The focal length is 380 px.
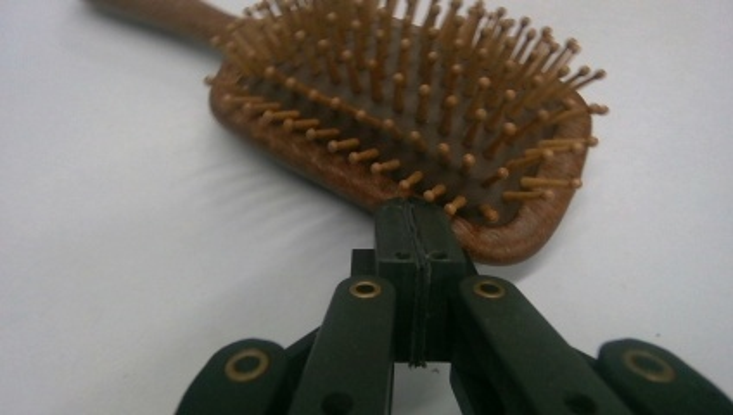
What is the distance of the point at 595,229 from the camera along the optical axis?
123mm

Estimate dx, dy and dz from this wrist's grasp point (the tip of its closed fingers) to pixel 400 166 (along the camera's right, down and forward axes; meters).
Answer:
(-0.001, -0.018, -0.013)

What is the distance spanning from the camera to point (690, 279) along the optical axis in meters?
0.12

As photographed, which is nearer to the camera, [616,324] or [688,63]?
[616,324]

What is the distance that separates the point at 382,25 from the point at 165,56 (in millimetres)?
107

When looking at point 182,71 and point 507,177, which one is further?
point 182,71

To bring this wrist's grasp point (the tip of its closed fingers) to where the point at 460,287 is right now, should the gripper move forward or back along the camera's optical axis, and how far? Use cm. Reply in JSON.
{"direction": "back", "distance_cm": 4.4}

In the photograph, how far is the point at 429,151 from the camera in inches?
3.96

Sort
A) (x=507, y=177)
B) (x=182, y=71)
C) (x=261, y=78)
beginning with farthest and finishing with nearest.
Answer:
(x=182, y=71)
(x=261, y=78)
(x=507, y=177)

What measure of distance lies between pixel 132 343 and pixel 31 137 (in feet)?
0.32

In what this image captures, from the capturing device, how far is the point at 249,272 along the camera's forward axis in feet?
0.37

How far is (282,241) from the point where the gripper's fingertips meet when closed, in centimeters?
3.7

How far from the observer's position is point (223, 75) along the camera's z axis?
0.12 m

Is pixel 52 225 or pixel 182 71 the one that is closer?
pixel 52 225

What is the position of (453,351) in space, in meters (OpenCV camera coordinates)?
(0.017, 0.029, 0.075)

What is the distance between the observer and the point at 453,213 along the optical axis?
95mm

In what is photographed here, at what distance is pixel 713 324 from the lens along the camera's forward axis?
107 millimetres

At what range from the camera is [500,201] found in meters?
0.10

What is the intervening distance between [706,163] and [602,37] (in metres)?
0.08

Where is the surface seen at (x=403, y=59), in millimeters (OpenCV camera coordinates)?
(11, -44, 112)

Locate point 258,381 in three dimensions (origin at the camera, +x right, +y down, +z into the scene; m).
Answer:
(-0.015, 0.025, 0.053)

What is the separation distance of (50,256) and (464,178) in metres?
0.13

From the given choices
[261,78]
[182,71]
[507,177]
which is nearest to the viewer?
[507,177]

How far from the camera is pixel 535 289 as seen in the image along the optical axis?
11.3 centimetres

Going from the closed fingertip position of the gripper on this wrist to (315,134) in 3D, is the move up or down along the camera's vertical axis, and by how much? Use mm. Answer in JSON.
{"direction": "up", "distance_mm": 27}

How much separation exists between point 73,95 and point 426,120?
147 mm

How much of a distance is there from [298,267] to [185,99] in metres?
0.09
